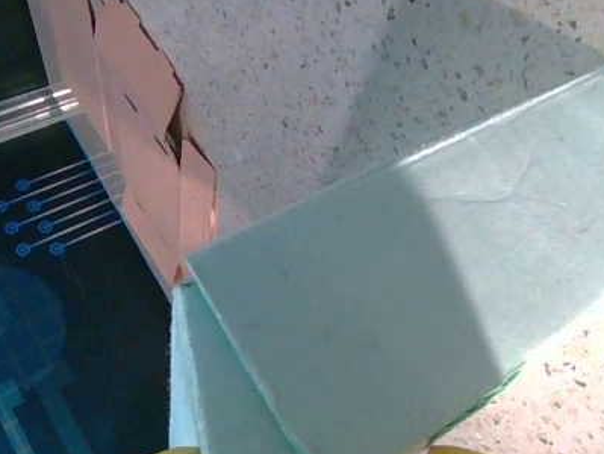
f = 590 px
Query: Which is closest to the camera between the surface at x=476, y=76 and the surface at x=507, y=360?
A. the surface at x=507, y=360
B. the surface at x=476, y=76
Result: A. the surface at x=507, y=360
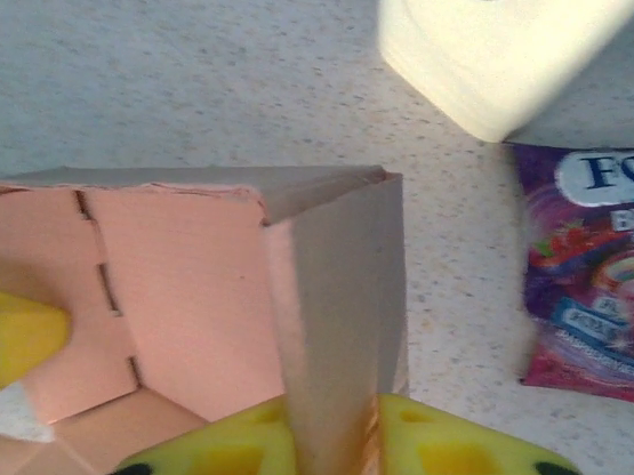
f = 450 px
Query: Which is closest to the camera between the surface at x=122, y=441 and the surface at x=391, y=380?
A. the surface at x=122, y=441
B. the surface at x=391, y=380
Result: B. the surface at x=391, y=380
